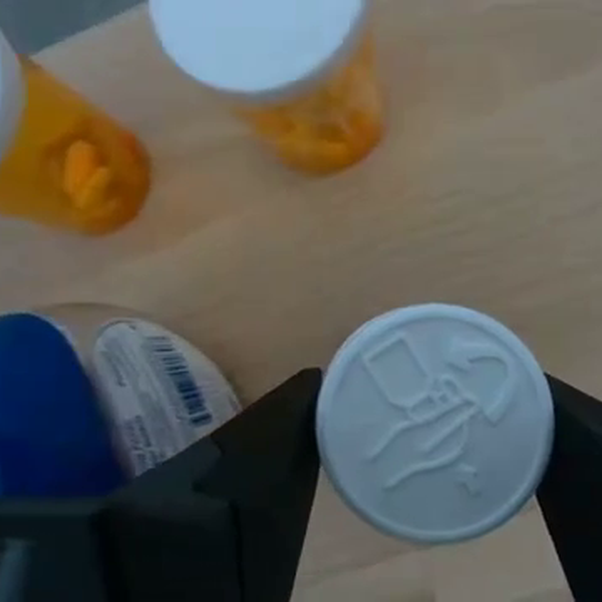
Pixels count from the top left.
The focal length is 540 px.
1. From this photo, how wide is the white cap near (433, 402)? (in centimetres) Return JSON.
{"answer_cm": 3.7}
